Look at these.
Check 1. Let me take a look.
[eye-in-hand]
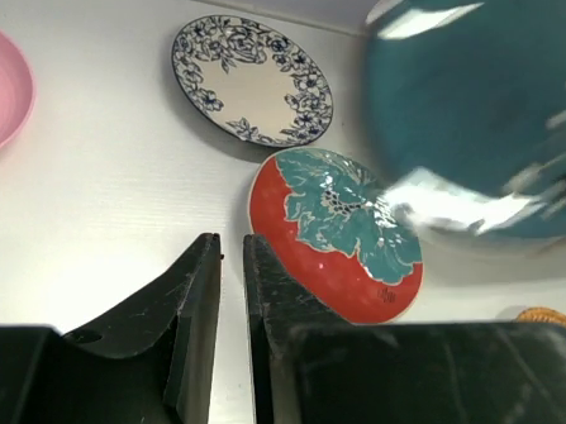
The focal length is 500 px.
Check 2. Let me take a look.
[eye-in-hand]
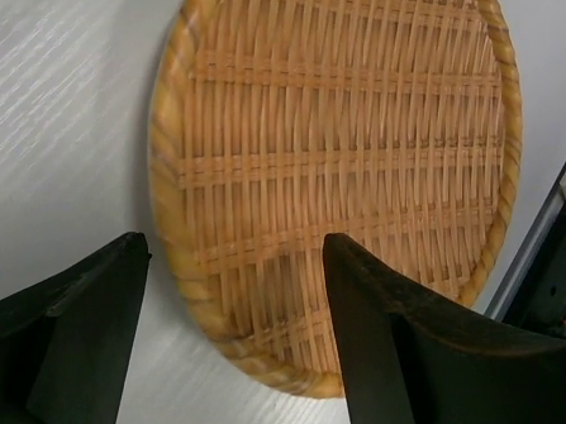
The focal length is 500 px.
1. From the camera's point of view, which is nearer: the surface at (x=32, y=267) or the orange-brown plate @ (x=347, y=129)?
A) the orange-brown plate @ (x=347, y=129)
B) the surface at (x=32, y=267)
B
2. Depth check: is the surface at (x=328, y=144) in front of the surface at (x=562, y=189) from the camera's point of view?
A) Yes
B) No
A
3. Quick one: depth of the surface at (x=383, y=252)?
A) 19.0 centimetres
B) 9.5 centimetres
A
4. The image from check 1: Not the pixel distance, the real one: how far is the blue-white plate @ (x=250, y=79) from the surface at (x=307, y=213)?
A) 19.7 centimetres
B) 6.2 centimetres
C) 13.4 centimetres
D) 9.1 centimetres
A
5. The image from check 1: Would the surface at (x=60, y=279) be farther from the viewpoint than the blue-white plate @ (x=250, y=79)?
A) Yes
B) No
B
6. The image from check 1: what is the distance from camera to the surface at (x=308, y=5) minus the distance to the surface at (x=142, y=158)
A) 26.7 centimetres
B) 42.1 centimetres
A
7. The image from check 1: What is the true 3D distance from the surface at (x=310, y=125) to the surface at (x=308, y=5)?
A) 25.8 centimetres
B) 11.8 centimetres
A
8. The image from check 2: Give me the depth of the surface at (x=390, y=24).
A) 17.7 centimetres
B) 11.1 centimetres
A
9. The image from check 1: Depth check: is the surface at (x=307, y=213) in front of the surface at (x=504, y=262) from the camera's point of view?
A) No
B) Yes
B
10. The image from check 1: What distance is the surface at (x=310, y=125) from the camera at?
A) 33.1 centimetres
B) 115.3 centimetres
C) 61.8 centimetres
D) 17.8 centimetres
C
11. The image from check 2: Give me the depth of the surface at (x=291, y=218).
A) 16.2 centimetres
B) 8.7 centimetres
A
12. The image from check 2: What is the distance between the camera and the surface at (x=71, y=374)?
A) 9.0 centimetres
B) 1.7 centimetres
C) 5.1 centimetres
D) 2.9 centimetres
A
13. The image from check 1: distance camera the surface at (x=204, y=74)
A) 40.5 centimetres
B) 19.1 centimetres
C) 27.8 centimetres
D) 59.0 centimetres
D
